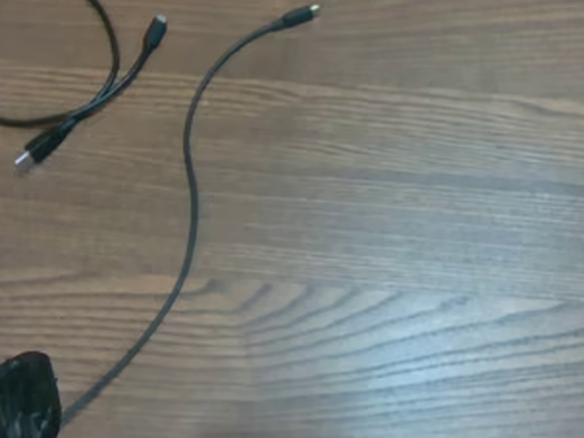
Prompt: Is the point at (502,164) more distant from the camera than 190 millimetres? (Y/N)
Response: Y

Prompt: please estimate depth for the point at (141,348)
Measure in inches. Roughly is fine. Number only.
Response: 18

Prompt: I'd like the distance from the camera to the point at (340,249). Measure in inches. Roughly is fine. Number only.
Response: 18

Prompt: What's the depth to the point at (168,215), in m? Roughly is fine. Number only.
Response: 0.47

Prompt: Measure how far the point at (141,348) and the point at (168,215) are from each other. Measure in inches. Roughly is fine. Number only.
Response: 4

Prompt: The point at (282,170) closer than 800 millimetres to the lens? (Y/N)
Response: Y

